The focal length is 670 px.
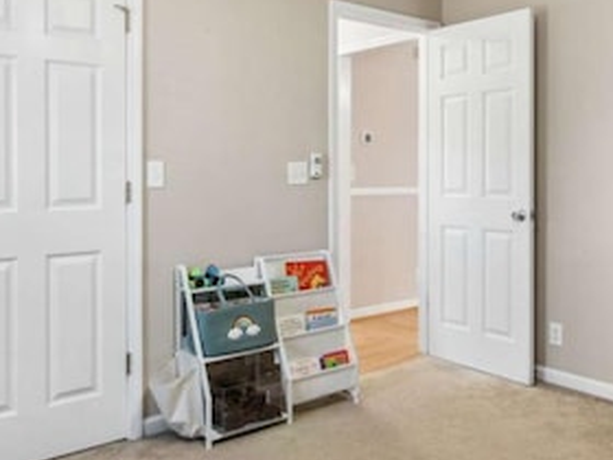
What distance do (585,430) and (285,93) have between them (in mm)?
2098

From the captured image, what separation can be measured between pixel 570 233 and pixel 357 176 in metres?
2.13

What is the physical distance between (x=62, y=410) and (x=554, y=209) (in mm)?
2510

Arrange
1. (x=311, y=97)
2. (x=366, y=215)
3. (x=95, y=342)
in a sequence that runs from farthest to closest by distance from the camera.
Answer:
(x=366, y=215), (x=311, y=97), (x=95, y=342)

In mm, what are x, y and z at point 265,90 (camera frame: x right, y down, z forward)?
(-194, -696, 3324)

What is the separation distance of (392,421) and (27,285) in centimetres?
166

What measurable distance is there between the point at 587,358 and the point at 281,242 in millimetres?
1673

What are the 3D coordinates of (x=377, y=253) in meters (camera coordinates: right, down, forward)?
(0.58, 0.17, 5.42)

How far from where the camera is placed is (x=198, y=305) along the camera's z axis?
3073 mm

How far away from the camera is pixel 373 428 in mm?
3087

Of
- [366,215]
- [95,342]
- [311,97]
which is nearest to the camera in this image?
[95,342]

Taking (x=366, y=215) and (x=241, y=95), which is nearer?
(x=241, y=95)

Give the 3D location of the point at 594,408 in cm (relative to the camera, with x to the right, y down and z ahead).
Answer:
(138, 84, 322)

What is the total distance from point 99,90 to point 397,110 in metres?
3.15

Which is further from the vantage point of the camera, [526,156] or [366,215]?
[366,215]

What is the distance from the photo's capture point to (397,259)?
5.58 m

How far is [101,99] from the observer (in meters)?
2.86

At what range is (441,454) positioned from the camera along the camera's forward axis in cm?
278

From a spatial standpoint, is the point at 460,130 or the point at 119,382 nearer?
the point at 119,382

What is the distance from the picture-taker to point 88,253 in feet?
9.52

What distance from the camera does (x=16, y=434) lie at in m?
2.81

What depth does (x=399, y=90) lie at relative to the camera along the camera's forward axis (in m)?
5.52

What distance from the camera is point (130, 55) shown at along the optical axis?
2907 millimetres
